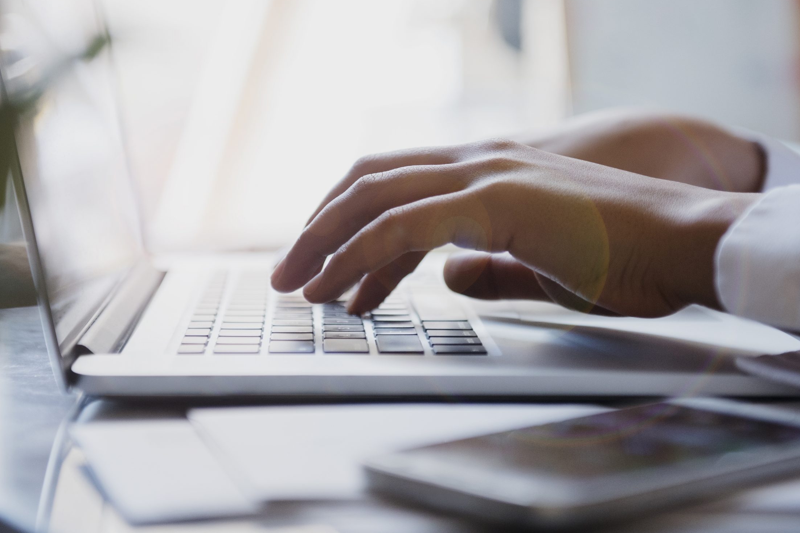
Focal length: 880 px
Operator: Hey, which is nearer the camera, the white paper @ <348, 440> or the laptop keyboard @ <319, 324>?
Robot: The white paper
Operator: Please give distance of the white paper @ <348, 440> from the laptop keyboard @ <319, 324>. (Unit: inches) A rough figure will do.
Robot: 4 inches
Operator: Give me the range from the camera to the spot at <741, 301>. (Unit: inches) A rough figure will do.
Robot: 12 inches
